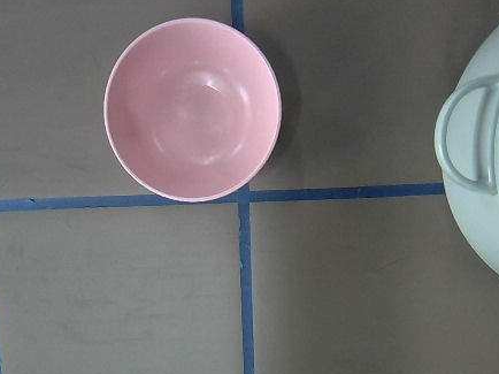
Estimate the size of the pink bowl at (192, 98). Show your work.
Actual size ≈ 13.3 cm
Edge pixels: (192, 18), (192, 200)
Size in pixels = 200 − 18 = 182 px
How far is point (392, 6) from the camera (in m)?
0.429
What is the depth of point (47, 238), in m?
0.479
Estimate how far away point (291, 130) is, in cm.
45.0
